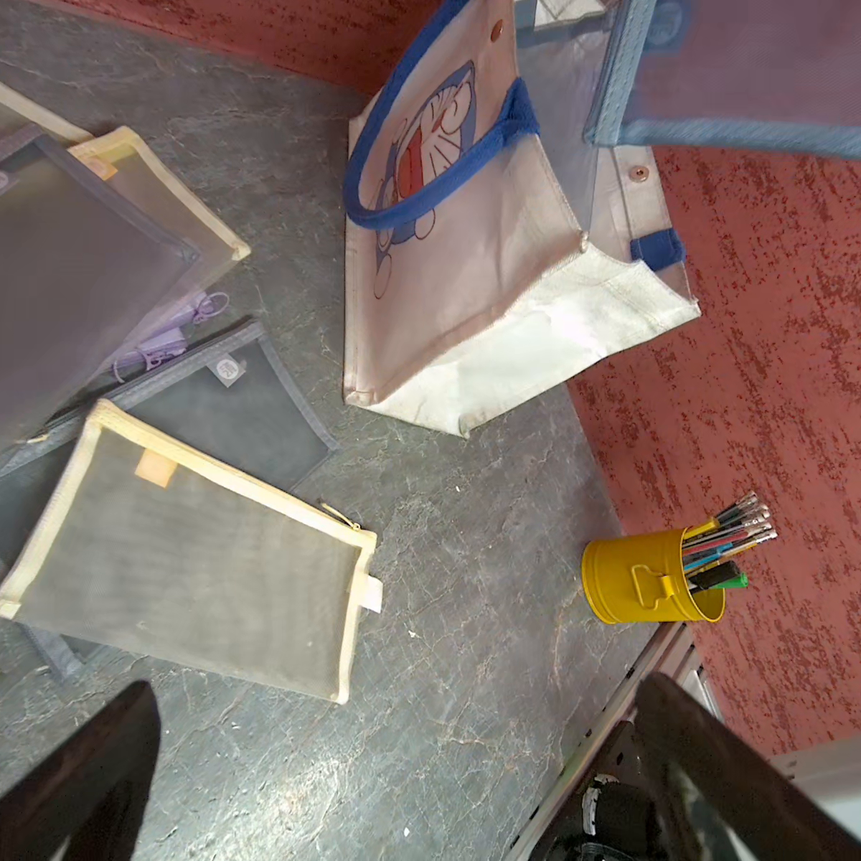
### How far must the jaws travel forward to reach the level of the canvas bag at (492, 303)? No need to be exact.
about 256mm

### How far to go forward till I'm level with the blue handle at (516, 120)? No need to be exact.
about 259mm

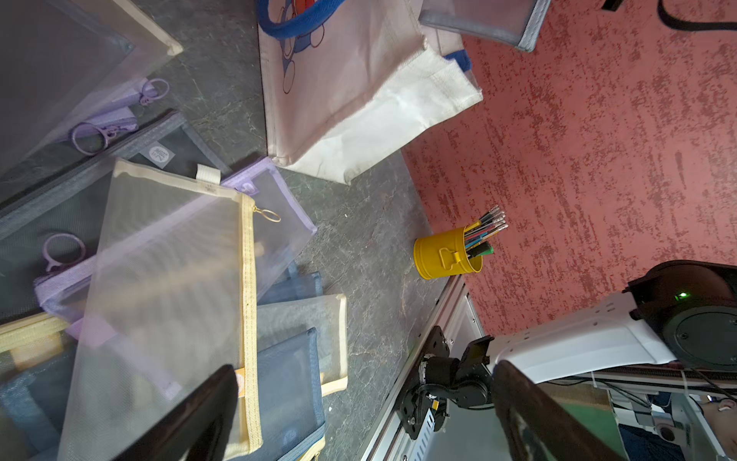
### How far must the jaws travel forward to reach the level of the canvas bag at (362, 82)? No need to be exact.
about 229mm

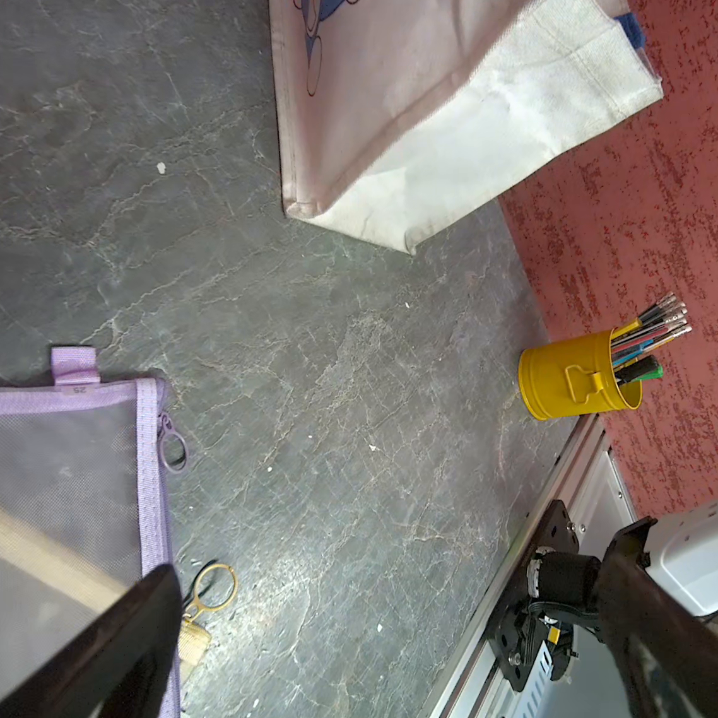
### How far must the jaws travel forward to reach the level of the pencil pouch at (3, 521)? No need to be exact.
about 77mm

